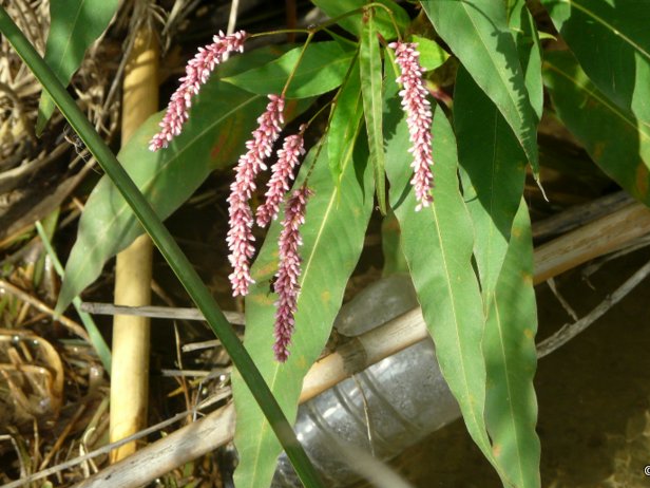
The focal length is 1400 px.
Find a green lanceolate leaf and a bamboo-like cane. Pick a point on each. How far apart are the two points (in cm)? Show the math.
Green lanceolate leaf: pixel (442, 264), depth: about 57.4 cm
Bamboo-like cane: pixel (132, 268), depth: about 74.1 cm
Difference in the image plane: about 15.7 cm
Depth difference = 74.1 - 57.4 = 16.7 cm
Distance = sqrt(difference in the image plane^2 + depth difference^2) = sqrt(15.7^2 + 16.7^2) = 22.9 cm
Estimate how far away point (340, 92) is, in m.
0.579
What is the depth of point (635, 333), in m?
0.754
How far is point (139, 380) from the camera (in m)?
0.733
